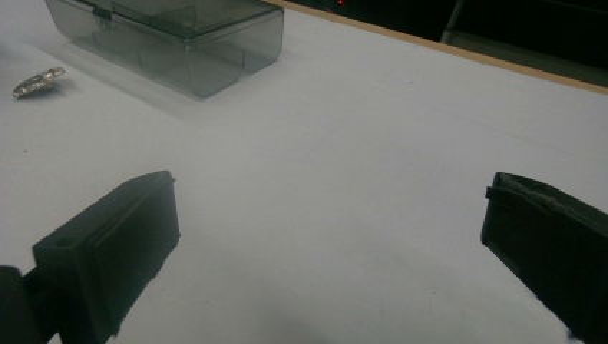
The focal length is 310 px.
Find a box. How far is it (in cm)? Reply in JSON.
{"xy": [172, 36], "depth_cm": 21.7}
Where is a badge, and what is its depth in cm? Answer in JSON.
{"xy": [38, 80], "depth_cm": 23.4}
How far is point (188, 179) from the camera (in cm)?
18.3
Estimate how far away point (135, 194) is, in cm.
6.7
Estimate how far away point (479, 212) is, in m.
0.187
